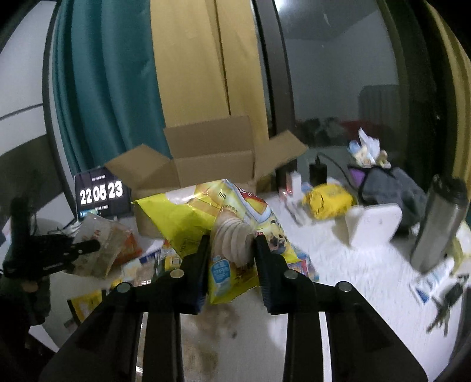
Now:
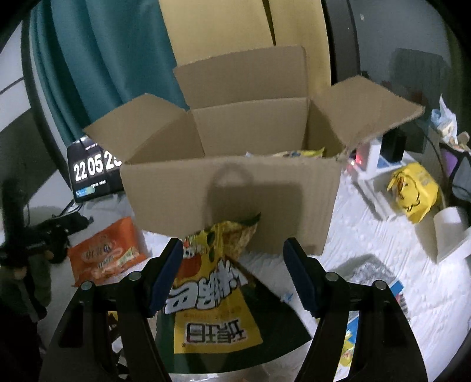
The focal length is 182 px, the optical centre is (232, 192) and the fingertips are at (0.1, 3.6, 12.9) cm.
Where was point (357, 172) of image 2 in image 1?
[286, 198]
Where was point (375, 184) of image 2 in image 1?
[298, 202]
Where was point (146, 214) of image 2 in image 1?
[150, 222]
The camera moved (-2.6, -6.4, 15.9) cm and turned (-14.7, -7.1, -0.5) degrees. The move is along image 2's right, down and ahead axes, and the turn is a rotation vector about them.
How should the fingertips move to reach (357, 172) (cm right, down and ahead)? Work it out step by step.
Match in image 1: (286, 198)
Lens distortion: too large to triangulate
Depth by eye ≈ 26.7 cm
Right of the camera ≈ 22.1 cm
Down from the camera ≈ -3.6 cm
From the fingertips = (right, down, depth) − fingertips = (22.1, -3.6, 26.7) − (0.1, 3.6, 12.9) = (22.0, -7.2, 13.8) cm
Between the fingers? no
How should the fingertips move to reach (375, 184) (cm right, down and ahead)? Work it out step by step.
Match in image 1: (298, 202)
Lens distortion: too large to triangulate
Depth by eye ≈ 23.7 cm
Right of the camera ≈ 24.1 cm
Down from the camera ≈ -1.4 cm
From the fingertips = (right, down, depth) − fingertips = (24.1, -1.4, 23.7) − (0.1, 3.6, 12.9) = (24.0, -5.0, 10.8) cm
Between the fingers? no
